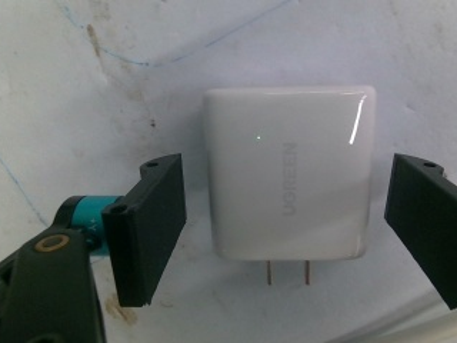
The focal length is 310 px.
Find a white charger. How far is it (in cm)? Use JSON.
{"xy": [289, 135], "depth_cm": 8.0}
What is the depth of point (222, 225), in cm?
8.6
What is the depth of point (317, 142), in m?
0.080
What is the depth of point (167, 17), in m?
0.100
